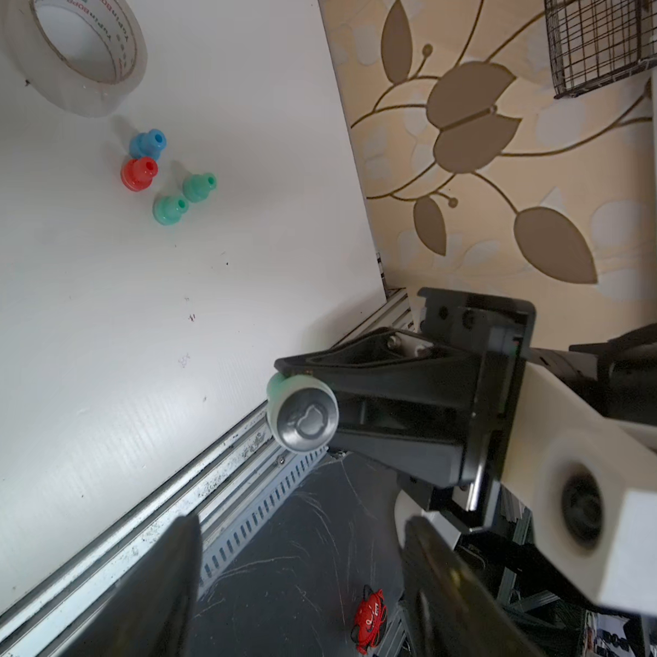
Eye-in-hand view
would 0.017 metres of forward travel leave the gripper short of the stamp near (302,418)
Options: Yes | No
Yes
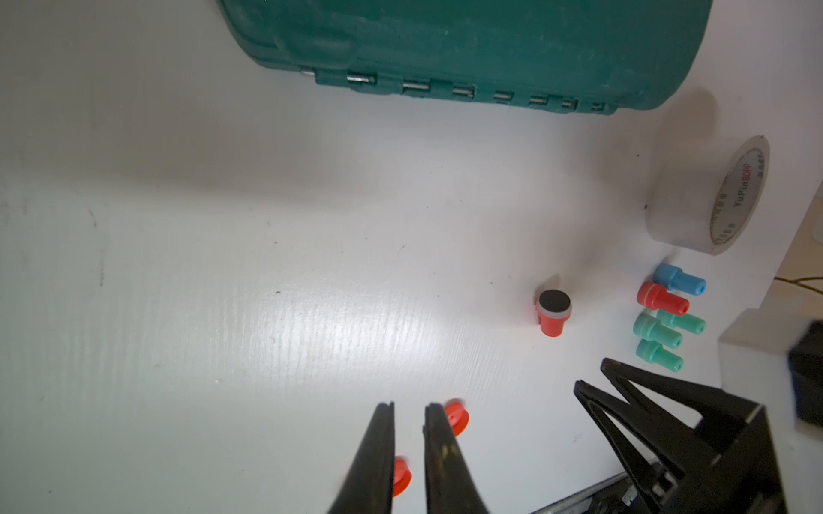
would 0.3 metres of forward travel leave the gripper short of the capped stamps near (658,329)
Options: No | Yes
No
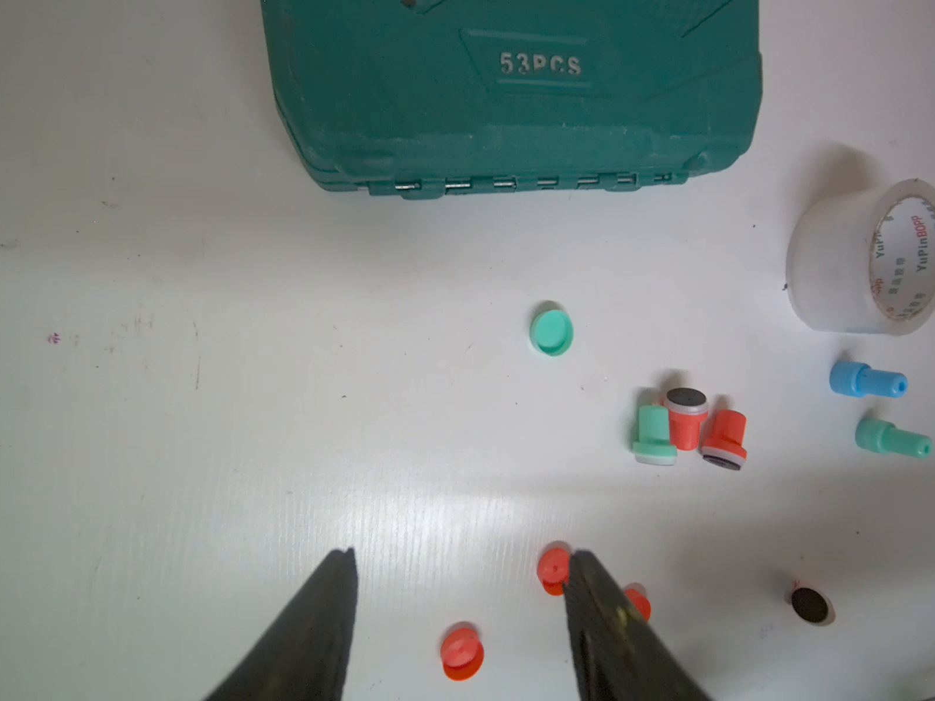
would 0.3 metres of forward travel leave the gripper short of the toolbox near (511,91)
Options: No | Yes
No
